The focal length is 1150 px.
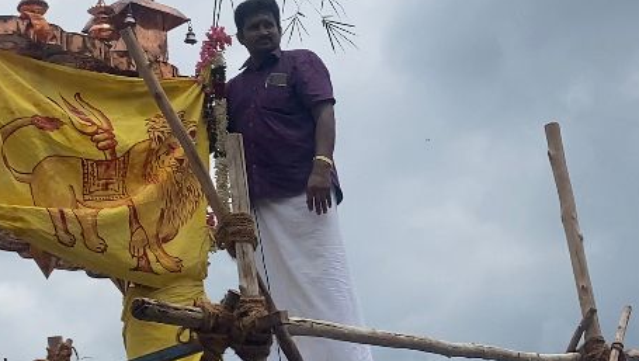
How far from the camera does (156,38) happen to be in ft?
21.0

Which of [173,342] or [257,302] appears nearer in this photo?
[257,302]

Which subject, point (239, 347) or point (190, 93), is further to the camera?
point (190, 93)

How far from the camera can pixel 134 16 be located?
6.29m

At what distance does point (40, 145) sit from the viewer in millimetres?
5675

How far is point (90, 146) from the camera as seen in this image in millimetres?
5839

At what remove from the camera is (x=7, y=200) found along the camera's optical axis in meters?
5.46

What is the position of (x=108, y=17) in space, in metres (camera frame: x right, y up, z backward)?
(-1.13, 0.88, -6.26)

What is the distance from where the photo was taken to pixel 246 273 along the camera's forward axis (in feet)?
15.6

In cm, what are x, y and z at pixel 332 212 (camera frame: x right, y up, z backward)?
(7, -18, -626)

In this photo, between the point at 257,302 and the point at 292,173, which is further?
the point at 292,173

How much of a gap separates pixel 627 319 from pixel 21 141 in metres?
3.58

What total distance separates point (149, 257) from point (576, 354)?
246cm

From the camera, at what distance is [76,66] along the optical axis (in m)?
6.12

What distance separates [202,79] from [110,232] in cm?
117

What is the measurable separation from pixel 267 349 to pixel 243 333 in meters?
0.15

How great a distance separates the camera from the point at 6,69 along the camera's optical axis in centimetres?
577

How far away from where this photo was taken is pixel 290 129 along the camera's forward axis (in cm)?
623

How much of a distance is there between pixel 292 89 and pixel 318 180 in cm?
60

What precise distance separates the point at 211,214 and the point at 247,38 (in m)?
0.99

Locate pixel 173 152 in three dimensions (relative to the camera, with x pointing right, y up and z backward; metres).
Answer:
(-0.77, 0.15, -6.12)
